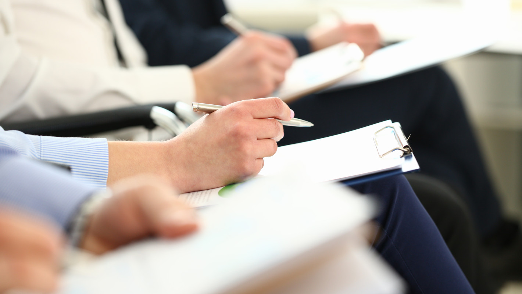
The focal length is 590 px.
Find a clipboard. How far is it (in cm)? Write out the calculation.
Location: (353, 145)
Endpoints: (181, 195), (409, 145)
Size in pixels = sqrt((409 - 181)^2 + (195 - 145)^2) = 233 px
True size: about 24.9 cm
Distance = focal length * true size / size in pixels = 590 * 24.9 / 233 = 63.1 cm
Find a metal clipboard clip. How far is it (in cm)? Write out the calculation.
Location: (396, 142)
Endpoints: (374, 133), (411, 147)
Size in pixels = sqrt((411 - 374)^2 + (147 - 133)^2) = 40 px
True size: about 4.2 cm
Distance = focal length * true size / size in pixels = 590 * 4.2 / 40 = 62.0 cm
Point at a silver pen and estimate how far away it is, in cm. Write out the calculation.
Location: (215, 107)
Endpoints: (192, 105), (313, 125)
Size in pixels = sqrt((313 - 192)^2 + (125 - 105)^2) = 123 px
True size: about 13.9 cm
Distance = focal length * true size / size in pixels = 590 * 13.9 / 123 = 66.7 cm
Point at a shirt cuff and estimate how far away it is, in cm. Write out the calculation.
Location: (76, 156)
Endpoints: (28, 136), (107, 169)
Size in pixels = sqrt((107 - 28)^2 + (169 - 136)^2) = 86 px
True size: about 9.4 cm
Distance = focal length * true size / size in pixels = 590 * 9.4 / 86 = 64.5 cm
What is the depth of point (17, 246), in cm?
41.0
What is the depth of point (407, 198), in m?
0.661
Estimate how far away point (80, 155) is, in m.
0.650
